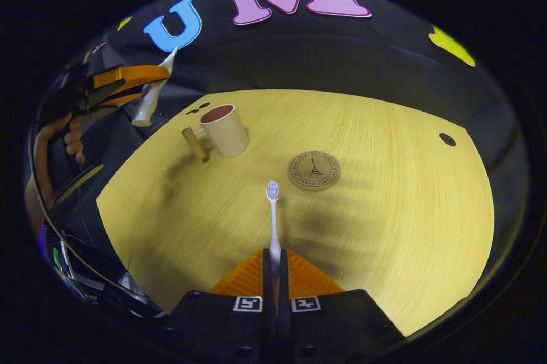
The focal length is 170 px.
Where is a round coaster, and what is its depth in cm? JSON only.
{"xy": [315, 165], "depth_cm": 29.2}
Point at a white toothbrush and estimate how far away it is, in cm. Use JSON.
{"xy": [273, 188], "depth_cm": 18.5}
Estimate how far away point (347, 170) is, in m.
0.273
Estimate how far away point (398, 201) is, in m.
0.211
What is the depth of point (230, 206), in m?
0.279
